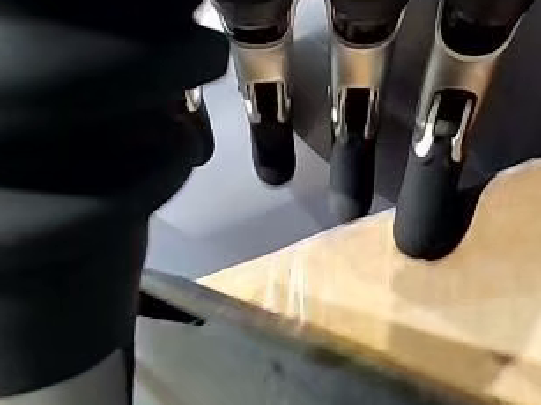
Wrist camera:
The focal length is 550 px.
From the viewpoint of this photo, the spot at pixel (362, 37) is 137 mm away.
Between the spot at pixel (340, 127) and the spot at pixel (87, 213), the one closer to the camera is the spot at pixel (87, 213).
The 3D distance between the spot at pixel (362, 37) and the spot at pixel (155, 191) comes to 90 mm.
The straight-line distance between the spot at pixel (266, 122) and the spot at pixel (517, 2) is 82 mm.
With the spot at pixel (155, 191) set to zero depth, the spot at pixel (266, 122) sits at 106 mm.
Comparing the spot at pixel (517, 2) with the spot at pixel (346, 141), the object at greater depth is the spot at pixel (346, 141).
Between the spot at pixel (346, 141) and the spot at pixel (340, 127), the distance is 5 mm.
